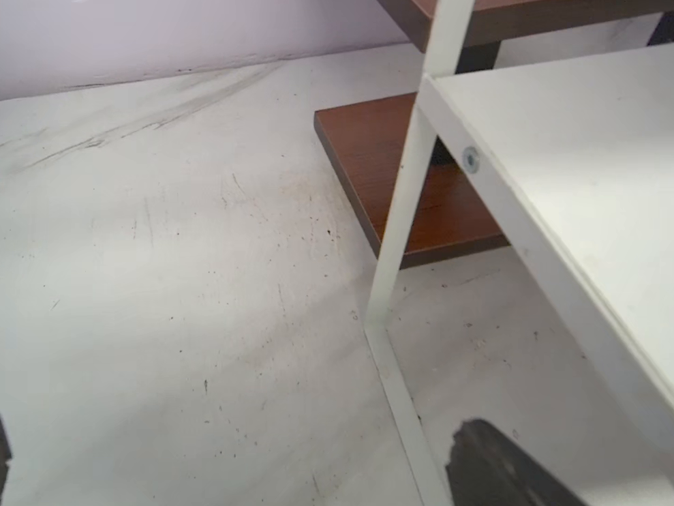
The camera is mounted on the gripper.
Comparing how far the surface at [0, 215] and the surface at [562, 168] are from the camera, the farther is the surface at [0, 215].
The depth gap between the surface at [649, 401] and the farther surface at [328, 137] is 25.7 centimetres.
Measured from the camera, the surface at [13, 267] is 29.1 centimetres away.
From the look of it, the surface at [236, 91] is 42.5 centimetres from the camera.
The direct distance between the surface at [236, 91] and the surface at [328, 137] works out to 12.2 centimetres.
